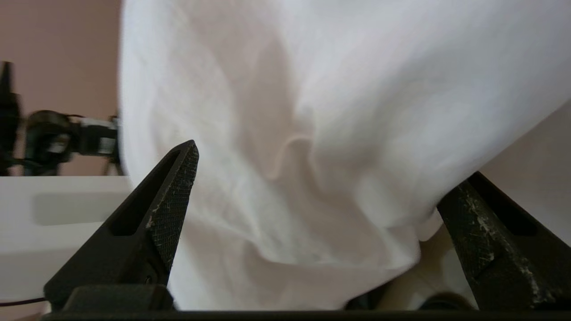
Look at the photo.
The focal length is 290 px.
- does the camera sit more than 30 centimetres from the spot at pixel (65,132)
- yes
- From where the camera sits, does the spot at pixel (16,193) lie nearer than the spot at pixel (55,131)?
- yes
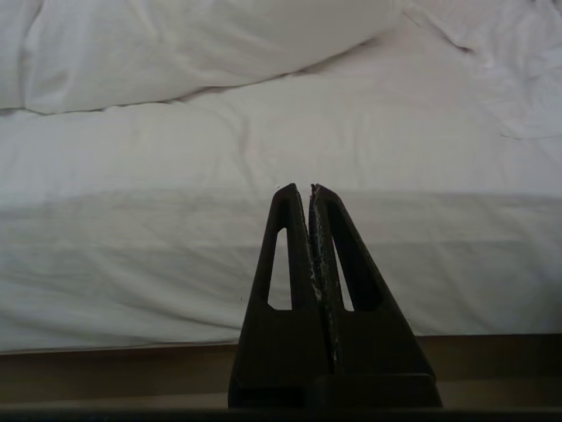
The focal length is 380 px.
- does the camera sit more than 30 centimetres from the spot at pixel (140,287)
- yes
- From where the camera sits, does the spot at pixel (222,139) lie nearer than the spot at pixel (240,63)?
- yes
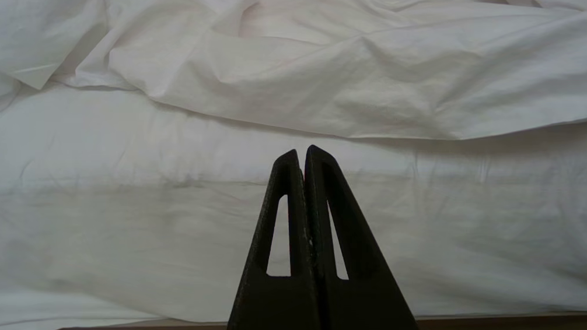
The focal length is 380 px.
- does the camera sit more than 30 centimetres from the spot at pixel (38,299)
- yes
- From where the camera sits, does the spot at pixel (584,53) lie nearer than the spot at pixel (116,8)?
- yes
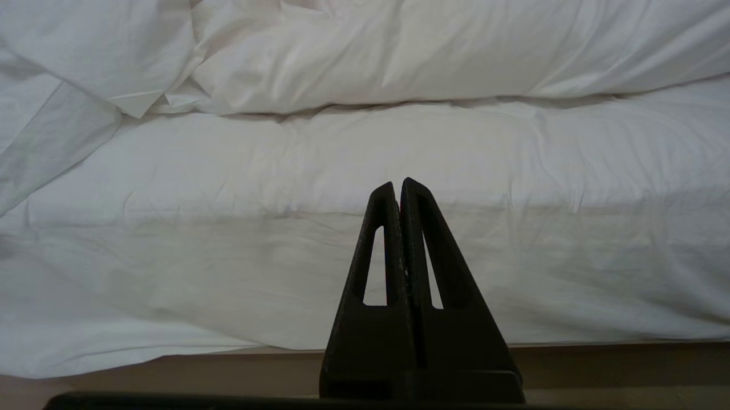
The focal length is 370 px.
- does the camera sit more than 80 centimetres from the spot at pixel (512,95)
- no
